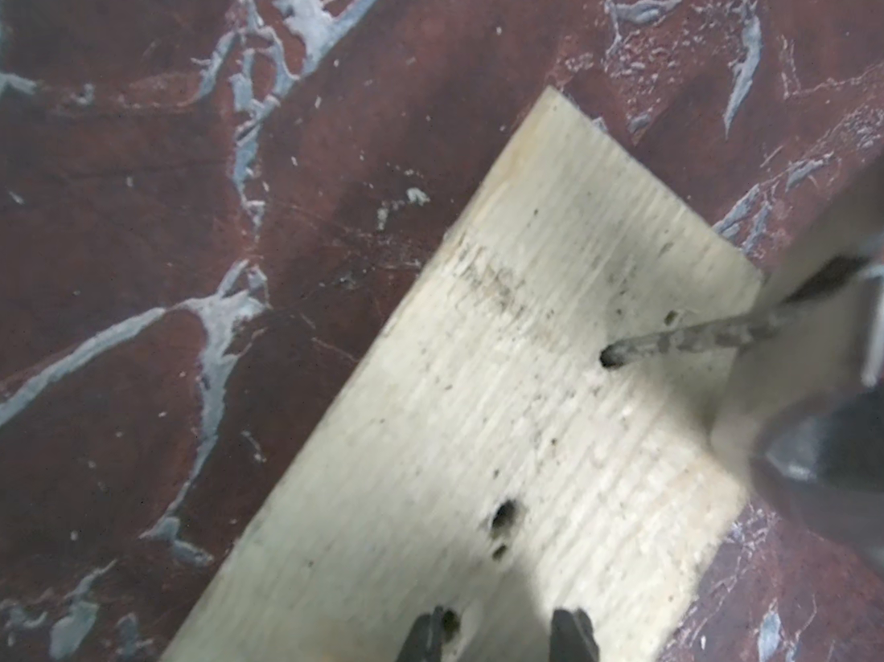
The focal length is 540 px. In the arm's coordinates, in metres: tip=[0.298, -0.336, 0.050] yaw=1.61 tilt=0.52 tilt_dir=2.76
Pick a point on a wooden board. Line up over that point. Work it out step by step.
Wooden board: pixel (476, 473)
Where the gripper would land: (491, 623)
Error right in the image ≈ -0.003 m
Error up in the image ≈ 0.026 m
Image right, in the arm's axes = (cos(yaw), sin(yaw)) = (cos(1.61), sin(1.61)) = (-0.039, 0.999)
Image up, in the arm's axes = (-sin(yaw), cos(yaw)) = (-0.999, -0.039)
Move = error right × image right + error up × image up = -0.003 × (-0.039, 0.999) + 0.026 × (-0.999, -0.039) = (-0.026, -0.004) m
Goal = tip + move = (0.298, -0.336) + (-0.026, -0.004) = (0.272, -0.340) m
Length of the move = √((-0.026)² + (-0.004)²) = 0.026 m
Lined up already (within 0.02 m)? 0.026 ≥ 0.02, so no
